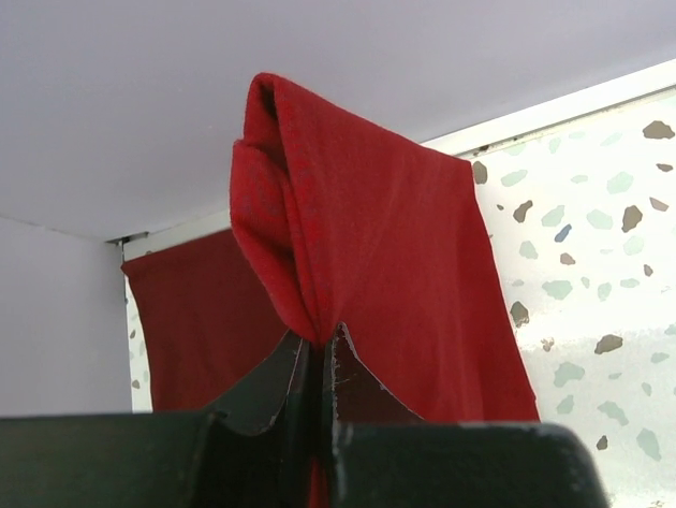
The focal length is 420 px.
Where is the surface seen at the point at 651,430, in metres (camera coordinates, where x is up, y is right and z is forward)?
(-0.117, 0.209, 0.272)

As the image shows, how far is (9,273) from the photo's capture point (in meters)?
0.39

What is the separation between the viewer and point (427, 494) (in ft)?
0.10

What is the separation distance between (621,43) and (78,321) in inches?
20.93

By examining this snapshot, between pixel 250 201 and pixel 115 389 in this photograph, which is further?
pixel 115 389

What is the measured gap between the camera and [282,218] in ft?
0.41

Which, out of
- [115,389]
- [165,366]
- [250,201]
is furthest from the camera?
[115,389]

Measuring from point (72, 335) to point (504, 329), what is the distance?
411 mm

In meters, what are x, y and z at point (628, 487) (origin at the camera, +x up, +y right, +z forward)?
(-0.155, 0.193, 0.270)

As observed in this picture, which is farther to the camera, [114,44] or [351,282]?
[114,44]

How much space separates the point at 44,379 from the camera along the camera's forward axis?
1.267 ft

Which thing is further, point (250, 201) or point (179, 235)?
point (179, 235)

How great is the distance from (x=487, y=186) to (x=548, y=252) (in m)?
0.07

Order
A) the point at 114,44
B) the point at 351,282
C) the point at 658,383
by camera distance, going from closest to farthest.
1. the point at 351,282
2. the point at 114,44
3. the point at 658,383

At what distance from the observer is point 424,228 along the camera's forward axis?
0.778 ft

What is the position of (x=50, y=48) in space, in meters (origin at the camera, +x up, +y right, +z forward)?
(0.103, -0.144, 0.211)

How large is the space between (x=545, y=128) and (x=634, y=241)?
0.11 meters

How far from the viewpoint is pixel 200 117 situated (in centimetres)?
28.5

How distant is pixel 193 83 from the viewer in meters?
0.25

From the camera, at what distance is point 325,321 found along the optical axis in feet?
0.39

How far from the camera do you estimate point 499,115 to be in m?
0.34

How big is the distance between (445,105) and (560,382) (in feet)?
0.73

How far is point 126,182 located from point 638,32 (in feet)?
1.30
